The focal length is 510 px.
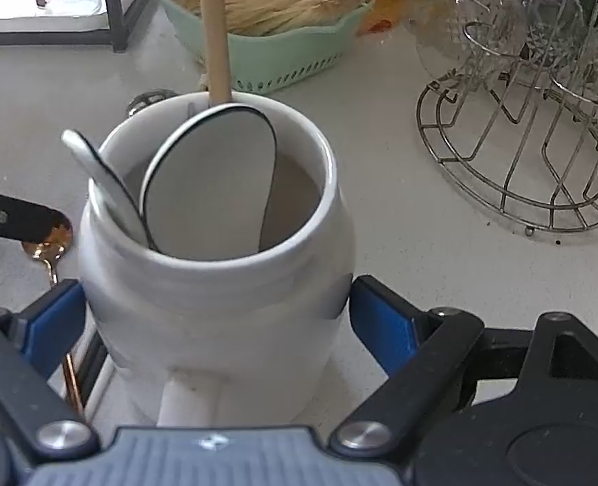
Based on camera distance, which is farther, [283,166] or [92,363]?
[92,363]

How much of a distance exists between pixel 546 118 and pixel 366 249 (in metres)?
0.203

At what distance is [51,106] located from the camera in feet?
1.087

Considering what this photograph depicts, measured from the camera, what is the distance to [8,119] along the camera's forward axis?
1.051 feet

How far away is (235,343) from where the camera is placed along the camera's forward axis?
0.377ft

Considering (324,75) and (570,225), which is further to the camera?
(324,75)

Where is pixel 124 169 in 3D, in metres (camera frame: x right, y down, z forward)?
(-0.046, -0.019, 0.127)

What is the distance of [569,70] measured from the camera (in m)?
0.326

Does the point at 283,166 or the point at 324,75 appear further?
the point at 324,75

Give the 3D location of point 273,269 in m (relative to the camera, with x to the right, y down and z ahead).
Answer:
(-0.005, 0.006, 0.109)

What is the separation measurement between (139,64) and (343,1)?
17.1 centimetres

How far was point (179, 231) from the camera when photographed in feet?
0.430

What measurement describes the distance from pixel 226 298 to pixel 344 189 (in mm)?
205

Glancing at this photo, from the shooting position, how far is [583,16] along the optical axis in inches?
11.18

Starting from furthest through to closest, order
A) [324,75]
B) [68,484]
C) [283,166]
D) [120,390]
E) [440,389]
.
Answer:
[324,75]
[120,390]
[283,166]
[440,389]
[68,484]

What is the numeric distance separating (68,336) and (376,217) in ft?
0.682

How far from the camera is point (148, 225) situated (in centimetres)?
11.9

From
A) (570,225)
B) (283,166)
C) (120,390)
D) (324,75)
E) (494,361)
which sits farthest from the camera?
(324,75)

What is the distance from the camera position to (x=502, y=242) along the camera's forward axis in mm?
290

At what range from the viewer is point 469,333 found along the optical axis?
0.093m

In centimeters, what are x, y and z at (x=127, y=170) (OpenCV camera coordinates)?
(-4.5, -1.9, 12.8)

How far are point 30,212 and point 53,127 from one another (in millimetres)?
152
